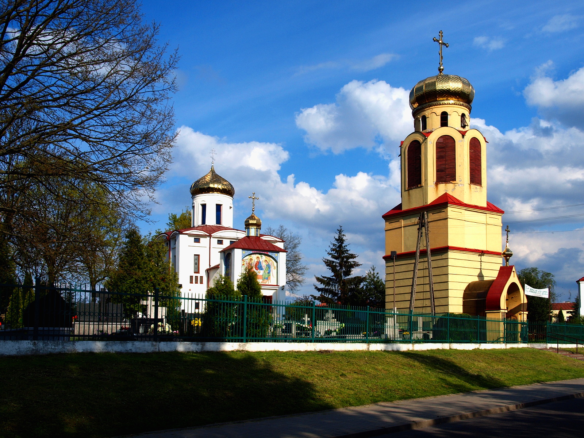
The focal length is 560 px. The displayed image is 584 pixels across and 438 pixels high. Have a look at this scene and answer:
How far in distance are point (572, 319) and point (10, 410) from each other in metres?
53.5

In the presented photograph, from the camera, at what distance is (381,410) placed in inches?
428

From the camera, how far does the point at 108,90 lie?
42.3 ft

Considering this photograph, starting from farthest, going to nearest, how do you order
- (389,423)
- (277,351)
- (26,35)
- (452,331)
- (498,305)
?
(498,305)
(452,331)
(277,351)
(26,35)
(389,423)

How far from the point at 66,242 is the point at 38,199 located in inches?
80.0

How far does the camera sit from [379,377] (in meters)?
14.1

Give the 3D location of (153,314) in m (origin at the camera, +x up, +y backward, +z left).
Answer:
(-2.37, -13.95, 3.42)

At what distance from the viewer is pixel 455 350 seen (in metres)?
21.8

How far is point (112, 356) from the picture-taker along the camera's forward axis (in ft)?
37.3

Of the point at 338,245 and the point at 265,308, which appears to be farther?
the point at 338,245

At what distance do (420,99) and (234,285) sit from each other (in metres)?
17.9

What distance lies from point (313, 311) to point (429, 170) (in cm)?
1931

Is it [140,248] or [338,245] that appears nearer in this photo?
[140,248]

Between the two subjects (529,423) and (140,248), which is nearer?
(529,423)

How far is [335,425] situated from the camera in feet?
30.2

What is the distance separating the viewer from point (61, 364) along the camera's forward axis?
10172mm

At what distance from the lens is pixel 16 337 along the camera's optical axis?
11.1m

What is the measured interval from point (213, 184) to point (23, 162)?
125 ft

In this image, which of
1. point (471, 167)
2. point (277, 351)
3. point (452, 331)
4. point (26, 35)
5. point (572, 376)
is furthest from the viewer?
point (471, 167)

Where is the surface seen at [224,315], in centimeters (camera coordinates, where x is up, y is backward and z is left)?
(-249, -1454, 175)

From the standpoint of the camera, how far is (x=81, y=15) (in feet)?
41.3

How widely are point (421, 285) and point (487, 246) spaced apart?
4587 mm

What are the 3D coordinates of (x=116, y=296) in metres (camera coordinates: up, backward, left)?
(-1.95, -14.25, 4.43)
